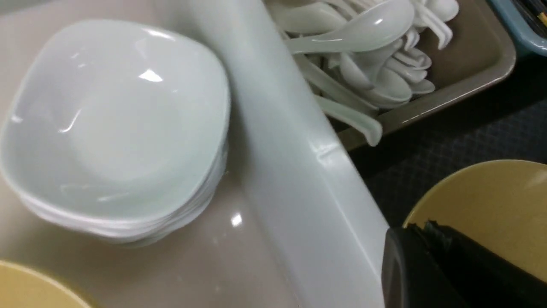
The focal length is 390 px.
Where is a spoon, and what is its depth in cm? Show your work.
Location: (357, 120)
Edge pixels: (322, 97), (380, 138)
Apparent span = sqrt((380 - 322)^2 + (138 - 97)^2) = 71 px
Physical span ≈ 5.5 cm
Distance = focal length * physical span / apparent span = 390 * 5.5 / 71 = 30.2 cm
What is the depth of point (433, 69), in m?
0.38
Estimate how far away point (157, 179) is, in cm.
23.5
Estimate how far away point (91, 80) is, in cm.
25.4
